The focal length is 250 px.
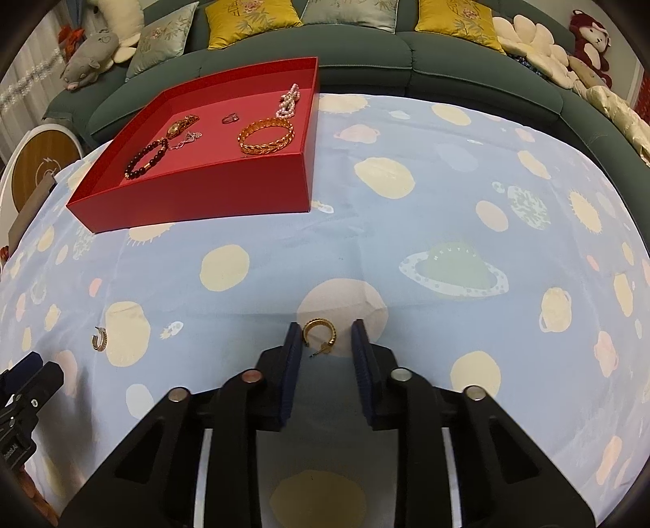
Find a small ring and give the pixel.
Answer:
(230,118)

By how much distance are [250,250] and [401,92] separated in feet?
2.78

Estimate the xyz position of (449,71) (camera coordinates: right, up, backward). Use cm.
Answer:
(39.1, 60.6, -54.0)

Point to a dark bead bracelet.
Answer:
(145, 159)

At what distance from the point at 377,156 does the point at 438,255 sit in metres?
0.10

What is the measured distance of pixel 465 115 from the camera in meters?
0.24

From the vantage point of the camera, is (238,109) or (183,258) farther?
(238,109)

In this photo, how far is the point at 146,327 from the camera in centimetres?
13.0

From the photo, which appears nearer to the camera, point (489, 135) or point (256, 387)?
point (256, 387)

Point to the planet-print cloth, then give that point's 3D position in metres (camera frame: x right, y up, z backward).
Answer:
(406, 244), at (0.051, 0.012, -0.149)

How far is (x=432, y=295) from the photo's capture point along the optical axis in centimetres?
13.2

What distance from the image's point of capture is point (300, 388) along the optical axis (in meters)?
0.11

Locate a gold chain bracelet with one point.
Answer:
(266, 136)

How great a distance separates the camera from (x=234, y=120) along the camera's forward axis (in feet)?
0.81

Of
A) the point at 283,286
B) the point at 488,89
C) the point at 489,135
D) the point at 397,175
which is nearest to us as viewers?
the point at 283,286

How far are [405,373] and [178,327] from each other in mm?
128

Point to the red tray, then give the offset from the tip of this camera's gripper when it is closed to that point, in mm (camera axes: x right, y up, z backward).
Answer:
[195,195], offset (-88, 82, -18)

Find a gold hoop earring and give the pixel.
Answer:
[320,333]

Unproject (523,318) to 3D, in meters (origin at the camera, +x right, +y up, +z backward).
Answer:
(0.125, -0.035, -0.118)

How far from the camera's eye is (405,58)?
1.811 feet

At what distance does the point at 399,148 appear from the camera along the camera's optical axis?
0.654 feet

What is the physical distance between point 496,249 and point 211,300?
0.19 meters

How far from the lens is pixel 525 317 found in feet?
0.39
